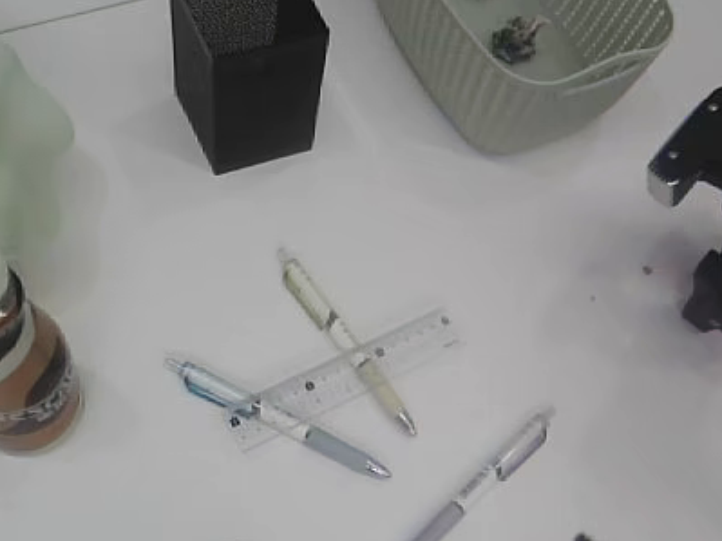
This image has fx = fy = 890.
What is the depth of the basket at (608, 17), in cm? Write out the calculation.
True size ≈ 16.7 cm
Edges: (409, 62), (650, 62)
Apparent size = 650 - 409 = 241 px
Depth = focal length · true size / apparent size = 890 · 16.7 / 241 = 61.7 cm
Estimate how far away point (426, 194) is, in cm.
61.7
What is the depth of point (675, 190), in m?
0.507
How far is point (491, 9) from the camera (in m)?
0.691
